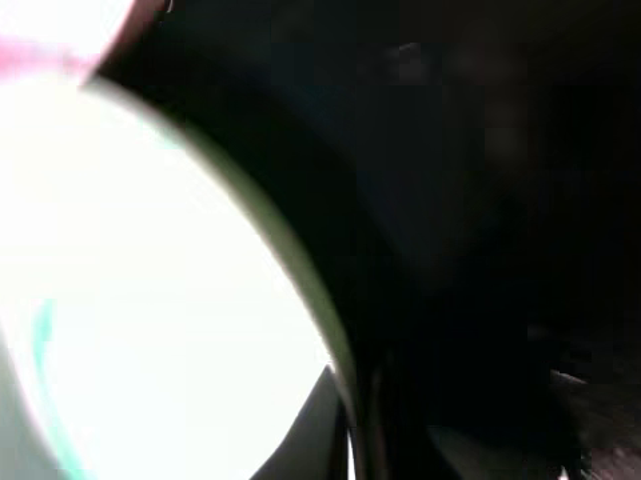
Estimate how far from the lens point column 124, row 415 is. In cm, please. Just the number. 16.5
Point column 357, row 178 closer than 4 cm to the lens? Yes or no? no
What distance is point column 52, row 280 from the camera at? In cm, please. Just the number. 16.5
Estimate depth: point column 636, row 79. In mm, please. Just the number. 60
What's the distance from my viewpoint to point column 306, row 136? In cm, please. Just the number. 9.5
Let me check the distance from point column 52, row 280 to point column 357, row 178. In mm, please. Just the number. 132
